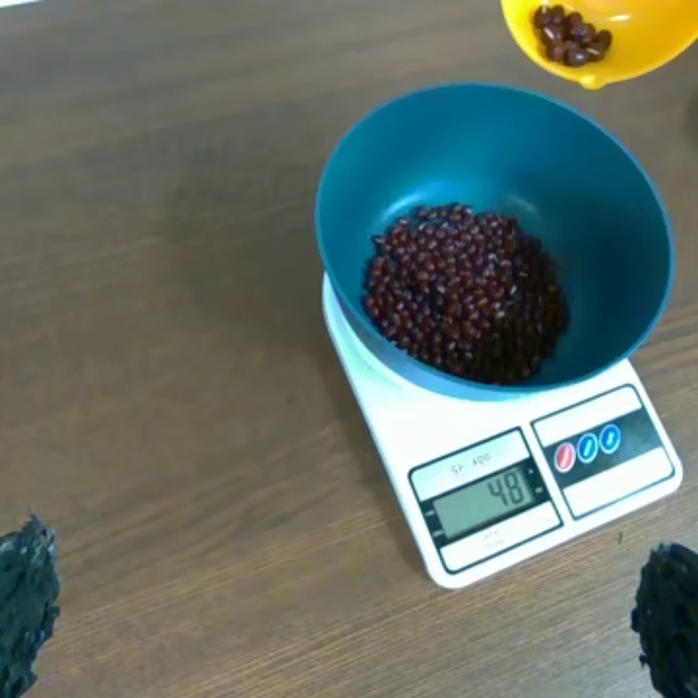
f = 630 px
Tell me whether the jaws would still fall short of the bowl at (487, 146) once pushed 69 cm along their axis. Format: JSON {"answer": false}
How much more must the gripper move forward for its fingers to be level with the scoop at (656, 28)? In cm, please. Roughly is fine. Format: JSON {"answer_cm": 15}
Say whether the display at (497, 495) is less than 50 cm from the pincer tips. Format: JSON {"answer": true}
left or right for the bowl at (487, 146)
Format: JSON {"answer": "right"}
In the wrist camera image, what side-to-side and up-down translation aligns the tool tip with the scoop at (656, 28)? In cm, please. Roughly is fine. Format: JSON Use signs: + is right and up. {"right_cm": 9, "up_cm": 8}
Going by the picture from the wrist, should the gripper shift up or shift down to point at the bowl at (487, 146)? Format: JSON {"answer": "up"}
